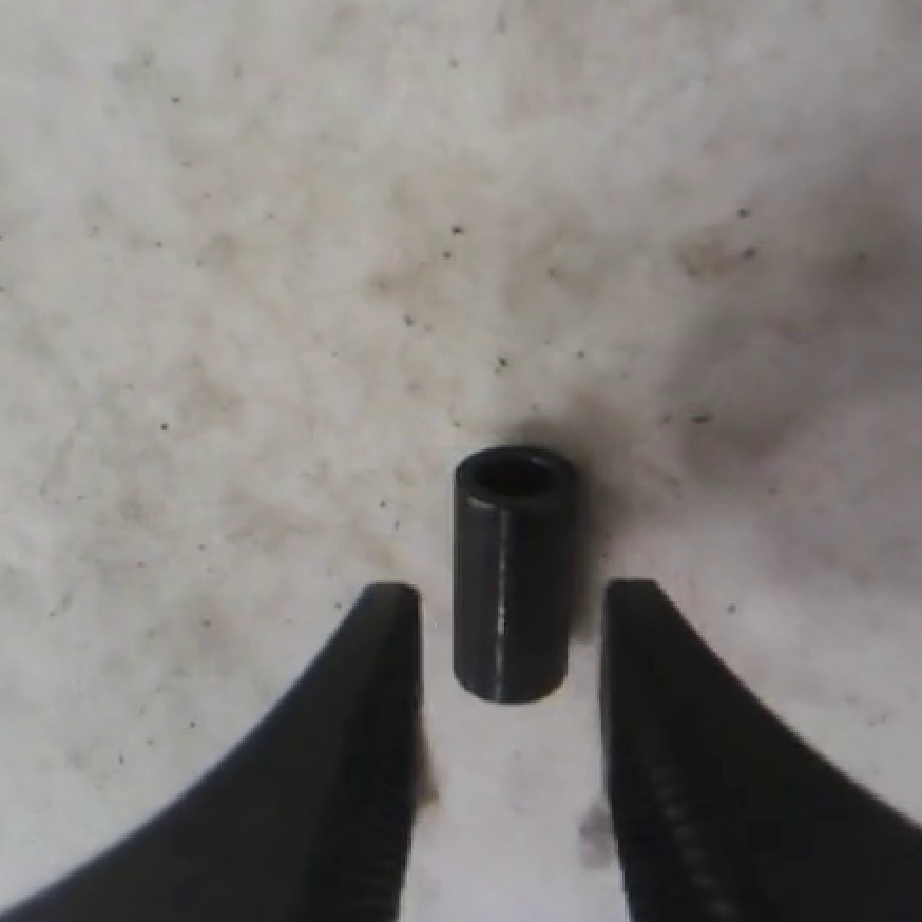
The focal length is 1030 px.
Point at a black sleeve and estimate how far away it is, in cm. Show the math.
Pixel: (513, 572)
Endpoints: (517, 446), (517, 703)
Apparent span = 703 - 446 = 257 px
True span: about 3.8 cm
Distance from the camera = focal length * true span / apparent span = 1030 * 3.8 / 257 = 15.2 cm
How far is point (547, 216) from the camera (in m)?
0.137
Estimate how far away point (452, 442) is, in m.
0.159
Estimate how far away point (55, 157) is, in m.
0.174
